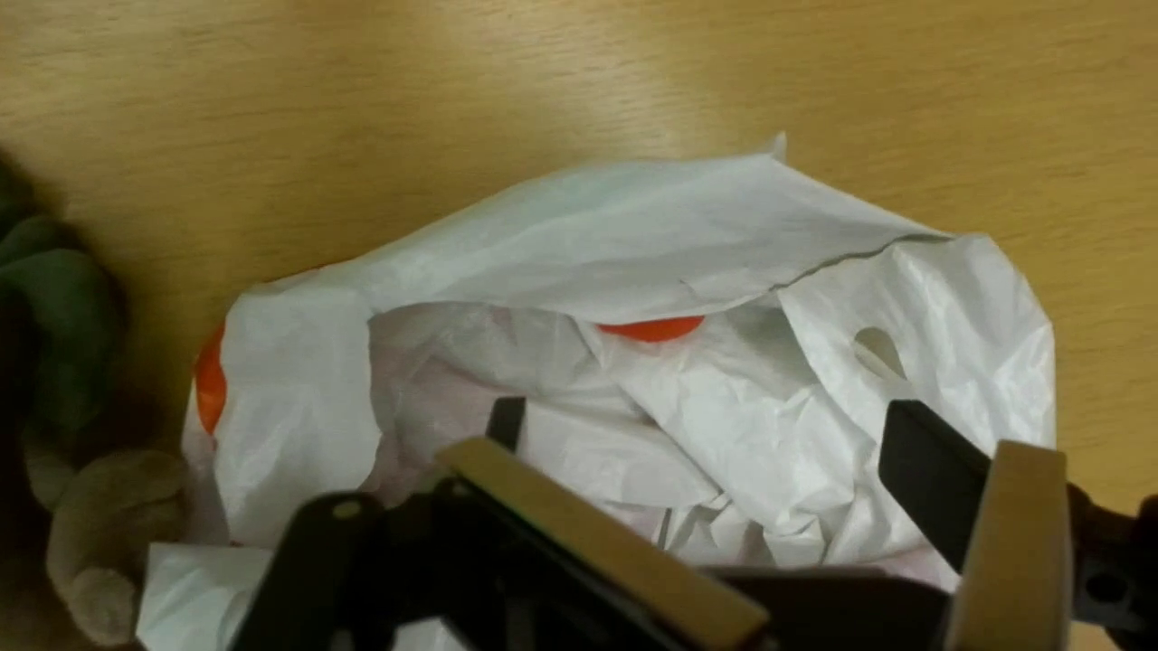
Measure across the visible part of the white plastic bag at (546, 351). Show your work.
Real size ≈ 27.5 cm
Edge pixels: (224, 333), (1052, 381)
Apparent size = √((1052 − 224)² + (381 − 333)²) = 829 px
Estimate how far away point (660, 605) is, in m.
0.078
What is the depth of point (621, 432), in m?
0.278
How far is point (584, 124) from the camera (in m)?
0.283
